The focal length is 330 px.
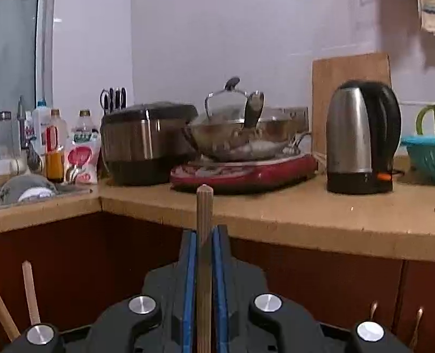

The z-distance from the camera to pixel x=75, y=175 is one hundred six centimetres.
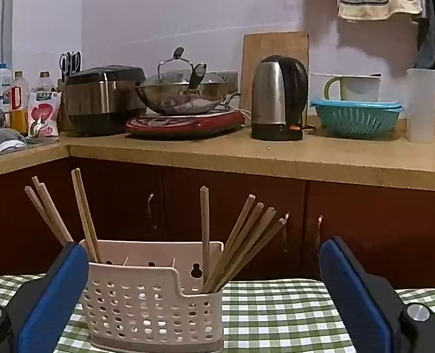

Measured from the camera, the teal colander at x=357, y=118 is eighty-six centimetres away.
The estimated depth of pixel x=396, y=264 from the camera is sixty-three centimetres.
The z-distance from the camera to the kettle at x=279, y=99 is eighty-seven centimetres.
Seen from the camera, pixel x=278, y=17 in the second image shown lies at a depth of one hundred fourteen centimetres.
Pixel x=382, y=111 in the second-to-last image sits fifty-eight centimetres from the camera.
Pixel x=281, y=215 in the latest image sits seventy-two centimetres from the camera.
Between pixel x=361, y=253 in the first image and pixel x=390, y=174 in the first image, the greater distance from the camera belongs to pixel x=390, y=174 in the first image.
